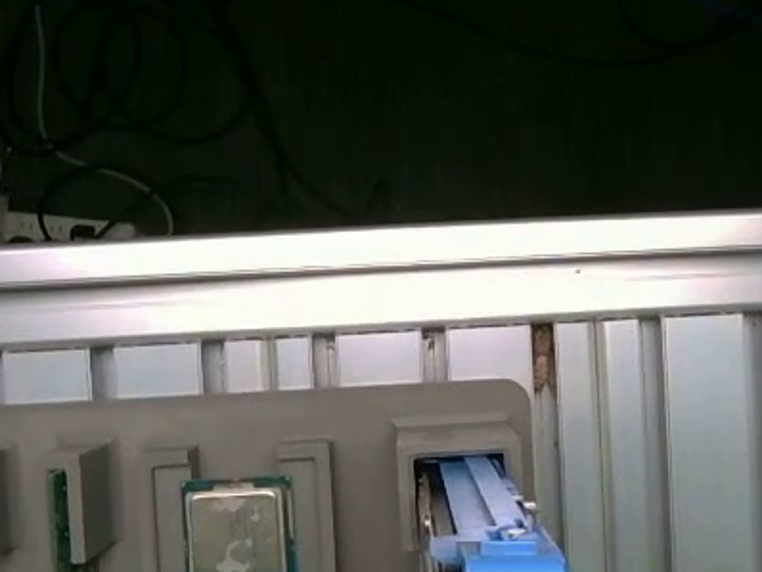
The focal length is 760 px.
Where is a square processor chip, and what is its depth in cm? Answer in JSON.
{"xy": [238, 534], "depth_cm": 25.5}
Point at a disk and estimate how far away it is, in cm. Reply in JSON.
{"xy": [481, 506], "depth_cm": 18.2}
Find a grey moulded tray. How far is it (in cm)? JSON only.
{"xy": [37, 429], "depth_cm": 26.3}
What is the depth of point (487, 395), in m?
0.271
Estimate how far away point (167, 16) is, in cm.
109.8
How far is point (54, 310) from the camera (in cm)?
27.1
